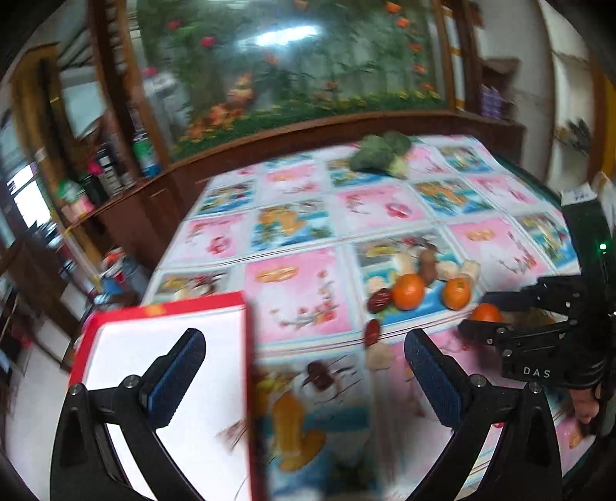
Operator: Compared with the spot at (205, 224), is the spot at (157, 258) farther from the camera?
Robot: Yes.
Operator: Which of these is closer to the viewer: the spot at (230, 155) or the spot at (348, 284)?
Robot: The spot at (348, 284).
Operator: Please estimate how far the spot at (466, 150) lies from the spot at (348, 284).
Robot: Approx. 52.8 cm.
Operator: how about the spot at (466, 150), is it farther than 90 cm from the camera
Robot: No.
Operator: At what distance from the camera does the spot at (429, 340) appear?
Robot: Approx. 9.1 cm.
